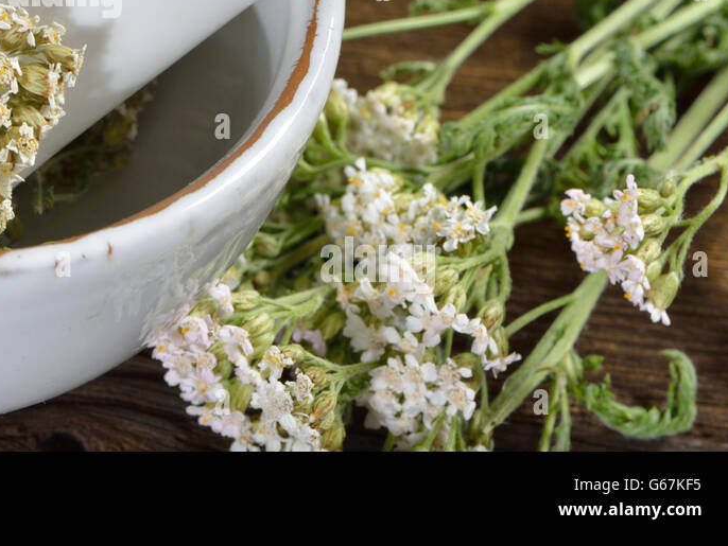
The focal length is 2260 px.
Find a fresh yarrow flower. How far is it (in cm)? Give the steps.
Location: (417, 351)
Opposite edges: (383, 257), (446, 437)
Span in the image = sqrt((446 - 383)^2 + (437 - 257)^2) = 191 px
Physical span: about 2.4 cm
Distance from the camera = focal length * physical span / span in the image = 2260 * 2.4 / 191 = 28.4 cm
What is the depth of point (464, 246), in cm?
29.0
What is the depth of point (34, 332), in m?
0.249
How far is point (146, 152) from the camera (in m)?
0.298
